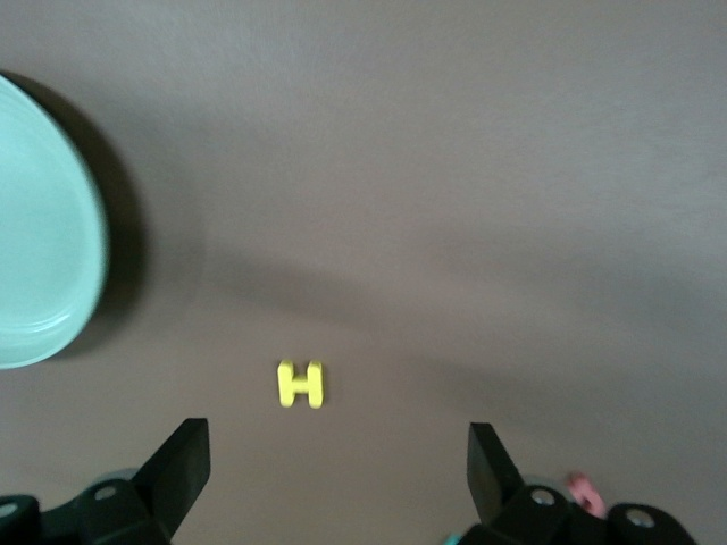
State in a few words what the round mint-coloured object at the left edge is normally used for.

Serving food

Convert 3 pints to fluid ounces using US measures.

3 US pints equal 48 US fluid ounces.

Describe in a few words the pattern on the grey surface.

Plain, with soft shadows

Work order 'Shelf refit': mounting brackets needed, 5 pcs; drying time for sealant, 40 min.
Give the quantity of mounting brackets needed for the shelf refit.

5 pcs

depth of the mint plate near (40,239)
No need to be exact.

~29 centimeters

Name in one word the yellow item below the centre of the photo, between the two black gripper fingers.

Letter

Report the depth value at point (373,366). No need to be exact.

~30 centimeters

